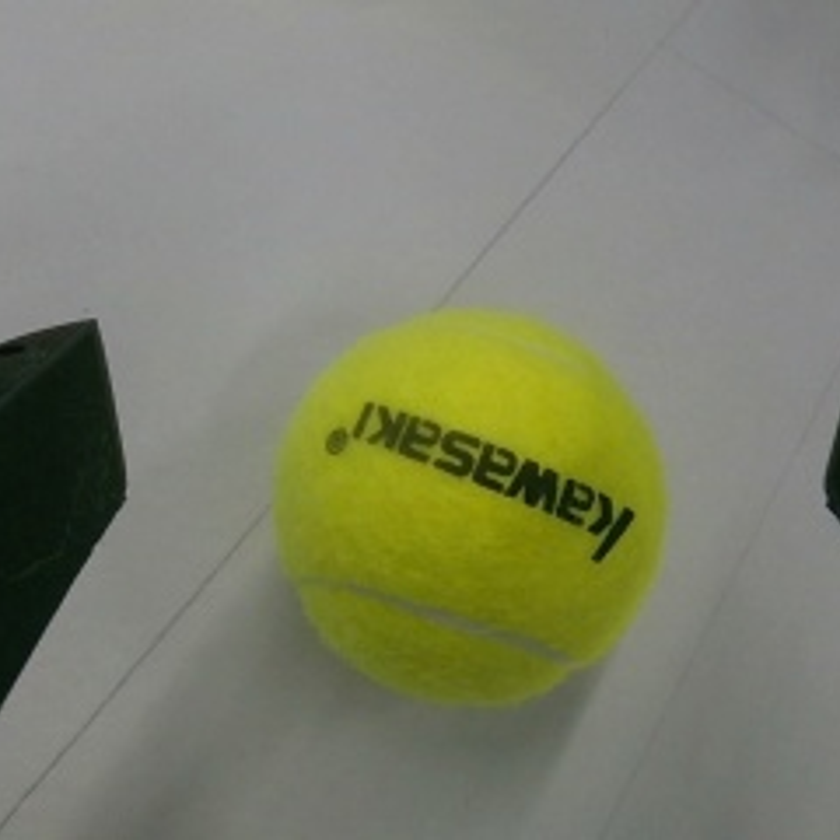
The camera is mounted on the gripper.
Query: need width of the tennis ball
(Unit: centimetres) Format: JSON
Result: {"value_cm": 6.0}
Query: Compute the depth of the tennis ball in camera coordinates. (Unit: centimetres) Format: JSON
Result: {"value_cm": 10.2}
